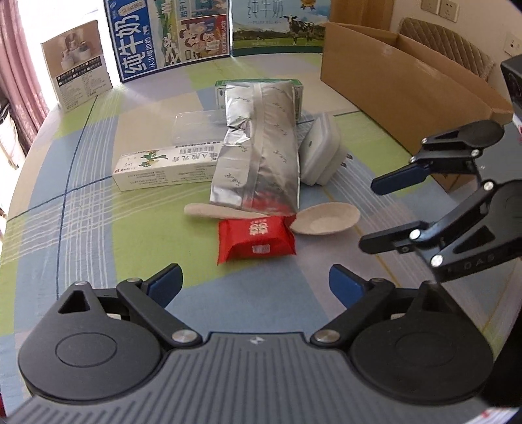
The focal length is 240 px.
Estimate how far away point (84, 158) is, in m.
0.28
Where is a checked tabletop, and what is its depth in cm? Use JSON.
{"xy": [82, 209], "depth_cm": 22.4}
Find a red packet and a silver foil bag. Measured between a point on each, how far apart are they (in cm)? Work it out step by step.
Red packet: at (254, 241), depth ≈ 17.5 cm
Silver foil bag: at (261, 157), depth ≈ 21.1 cm
Difference across the image ≈ 6.9 cm
Depth difference = 21.1 - 17.5 = 3.6 cm
Straight-line distance = sqrt(difference across the image^2 + depth difference^2) = sqrt(6.9^2 + 3.6^2) = 7.8 cm
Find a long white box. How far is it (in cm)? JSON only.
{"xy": [166, 170], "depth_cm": 23.3}
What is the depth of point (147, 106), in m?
0.36
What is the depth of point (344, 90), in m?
0.37
